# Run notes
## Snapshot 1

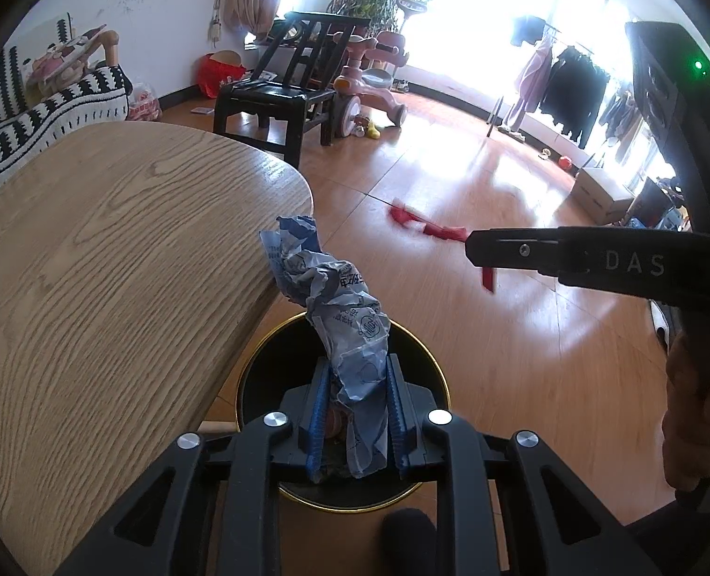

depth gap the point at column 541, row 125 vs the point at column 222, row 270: 195.5 centimetres
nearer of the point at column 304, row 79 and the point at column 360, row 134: the point at column 304, row 79
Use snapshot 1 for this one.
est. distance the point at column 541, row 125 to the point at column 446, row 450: 322.6 centimetres
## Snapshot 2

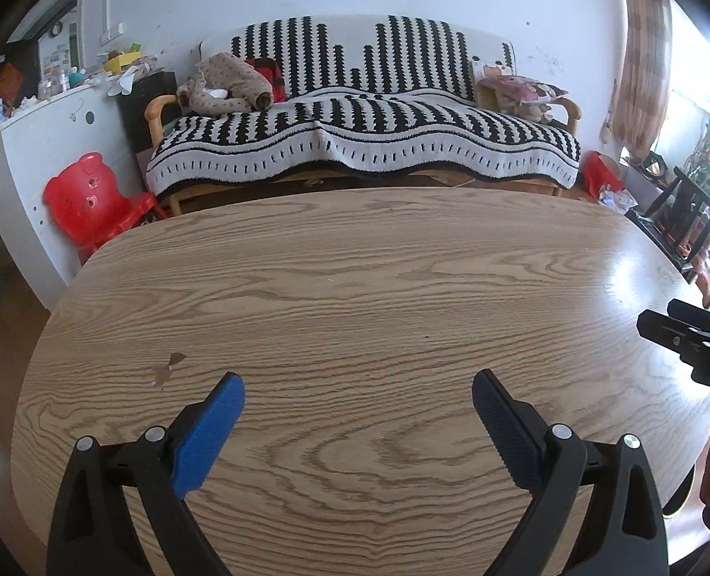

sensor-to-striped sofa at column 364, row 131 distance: 78.3 centimetres
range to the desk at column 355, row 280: 29.5 centimetres
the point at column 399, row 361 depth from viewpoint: 22.8 centimetres
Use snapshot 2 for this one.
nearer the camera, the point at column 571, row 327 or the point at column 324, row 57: the point at column 571, row 327
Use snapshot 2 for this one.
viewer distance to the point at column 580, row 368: 20.9 centimetres
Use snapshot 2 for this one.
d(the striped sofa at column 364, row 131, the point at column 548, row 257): 67.3 centimetres
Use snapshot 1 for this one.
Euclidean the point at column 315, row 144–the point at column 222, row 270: 125.3 centimetres
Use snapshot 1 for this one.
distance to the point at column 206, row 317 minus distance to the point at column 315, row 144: -107.8 centimetres
